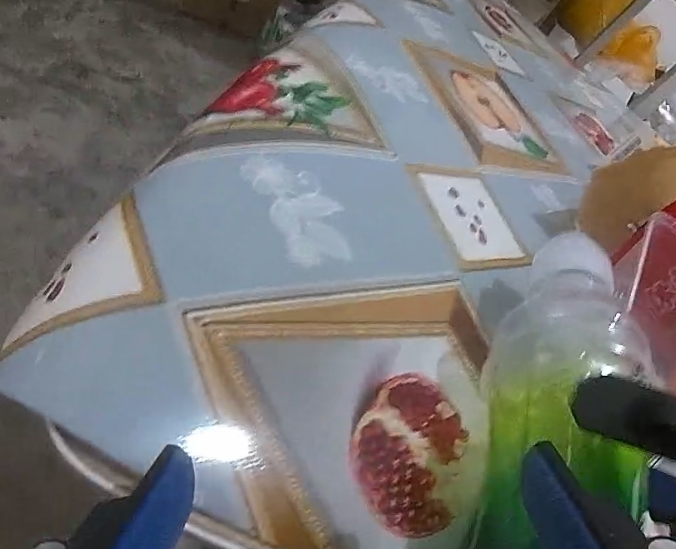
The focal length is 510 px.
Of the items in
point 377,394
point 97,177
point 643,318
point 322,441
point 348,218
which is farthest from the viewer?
point 97,177

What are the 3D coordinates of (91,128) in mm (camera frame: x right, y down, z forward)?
(-426, -259, 793)

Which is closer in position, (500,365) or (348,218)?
(500,365)

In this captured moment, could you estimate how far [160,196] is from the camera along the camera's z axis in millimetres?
191

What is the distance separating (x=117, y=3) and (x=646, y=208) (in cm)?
118.3

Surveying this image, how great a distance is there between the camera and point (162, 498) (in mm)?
92

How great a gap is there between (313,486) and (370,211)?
0.129 m

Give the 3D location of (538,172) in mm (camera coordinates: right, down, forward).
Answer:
(149, -79, 359)

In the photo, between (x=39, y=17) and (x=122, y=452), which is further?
(x=39, y=17)

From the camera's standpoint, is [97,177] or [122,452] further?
[97,177]

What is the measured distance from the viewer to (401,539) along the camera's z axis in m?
0.155

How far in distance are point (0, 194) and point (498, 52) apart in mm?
706

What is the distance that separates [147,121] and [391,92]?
687 mm

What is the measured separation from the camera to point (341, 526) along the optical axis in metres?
0.148

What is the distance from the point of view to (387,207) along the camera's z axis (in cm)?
24.2

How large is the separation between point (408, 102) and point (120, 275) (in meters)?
0.217

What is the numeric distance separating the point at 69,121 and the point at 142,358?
0.811 metres

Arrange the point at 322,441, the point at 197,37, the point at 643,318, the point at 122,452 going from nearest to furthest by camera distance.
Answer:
the point at 122,452 < the point at 322,441 < the point at 643,318 < the point at 197,37

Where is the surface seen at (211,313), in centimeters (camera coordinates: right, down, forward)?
(-4.2, 1.3, 16.7)

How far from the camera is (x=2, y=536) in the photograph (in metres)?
0.443

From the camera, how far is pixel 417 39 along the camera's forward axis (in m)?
0.380

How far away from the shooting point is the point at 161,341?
15.4 cm

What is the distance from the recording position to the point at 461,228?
26.5 cm
